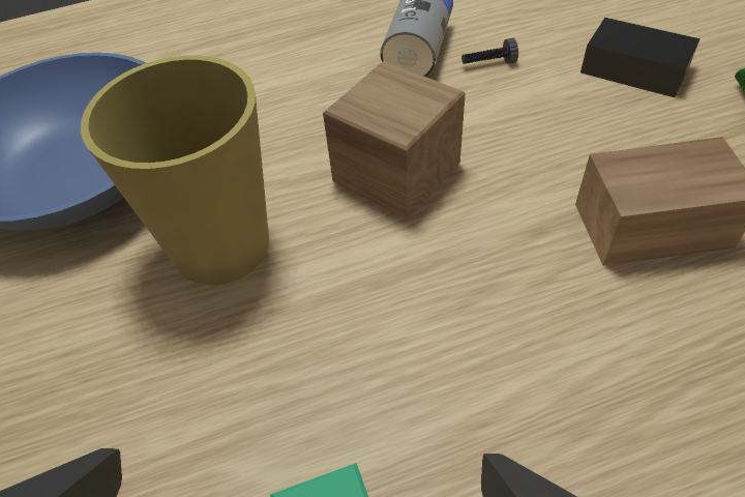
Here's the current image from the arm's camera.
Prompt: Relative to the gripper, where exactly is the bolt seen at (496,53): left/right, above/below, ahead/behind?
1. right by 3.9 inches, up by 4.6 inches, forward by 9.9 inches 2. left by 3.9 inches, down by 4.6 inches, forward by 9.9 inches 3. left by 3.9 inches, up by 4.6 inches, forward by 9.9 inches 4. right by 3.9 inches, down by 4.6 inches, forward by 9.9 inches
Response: 1

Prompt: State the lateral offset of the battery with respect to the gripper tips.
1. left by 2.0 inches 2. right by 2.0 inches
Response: 2

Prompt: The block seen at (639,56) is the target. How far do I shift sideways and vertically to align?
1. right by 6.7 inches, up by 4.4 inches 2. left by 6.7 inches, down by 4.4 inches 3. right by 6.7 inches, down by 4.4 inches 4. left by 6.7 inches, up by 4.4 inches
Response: 1

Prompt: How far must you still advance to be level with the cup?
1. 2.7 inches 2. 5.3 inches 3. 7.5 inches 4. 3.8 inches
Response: 4

